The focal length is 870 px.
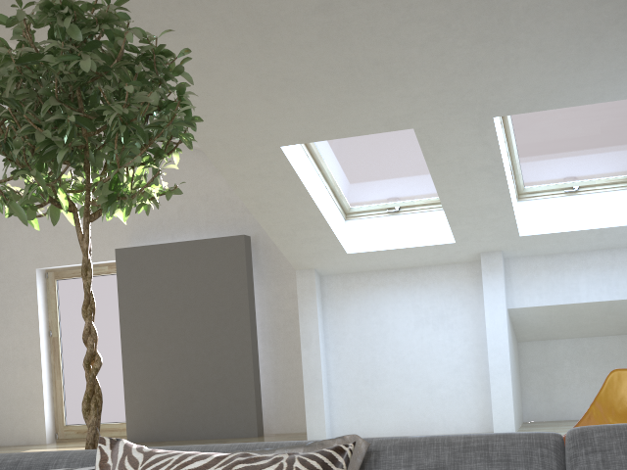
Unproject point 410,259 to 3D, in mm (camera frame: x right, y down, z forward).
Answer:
(946, 243, 8413)

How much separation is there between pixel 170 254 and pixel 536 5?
5719 mm

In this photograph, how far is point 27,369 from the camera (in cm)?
1077

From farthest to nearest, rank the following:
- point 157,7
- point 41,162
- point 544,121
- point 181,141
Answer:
point 544,121
point 157,7
point 181,141
point 41,162

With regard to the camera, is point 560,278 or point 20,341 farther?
point 20,341

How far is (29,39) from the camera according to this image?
2.44 metres

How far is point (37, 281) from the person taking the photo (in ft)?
35.7

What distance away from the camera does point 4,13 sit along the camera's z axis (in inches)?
225

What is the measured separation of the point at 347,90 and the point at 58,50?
3960 millimetres

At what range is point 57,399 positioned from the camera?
1081 cm

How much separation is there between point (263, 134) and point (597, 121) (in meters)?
2.65

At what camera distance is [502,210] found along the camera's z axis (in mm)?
7479

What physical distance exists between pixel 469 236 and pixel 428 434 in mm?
1994

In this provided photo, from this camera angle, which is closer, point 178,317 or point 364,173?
point 364,173

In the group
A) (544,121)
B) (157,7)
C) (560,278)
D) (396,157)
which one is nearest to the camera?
(157,7)

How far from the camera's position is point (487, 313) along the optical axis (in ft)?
26.6

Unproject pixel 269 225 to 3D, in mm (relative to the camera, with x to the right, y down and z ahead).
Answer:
(-392, -78, 7955)

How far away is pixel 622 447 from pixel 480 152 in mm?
5196

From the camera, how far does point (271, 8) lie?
5510 millimetres

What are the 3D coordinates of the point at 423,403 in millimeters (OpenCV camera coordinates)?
(1079, 1652, 8364)

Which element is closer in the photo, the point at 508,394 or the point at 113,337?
the point at 508,394

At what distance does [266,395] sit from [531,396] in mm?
2951

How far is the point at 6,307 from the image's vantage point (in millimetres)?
10947
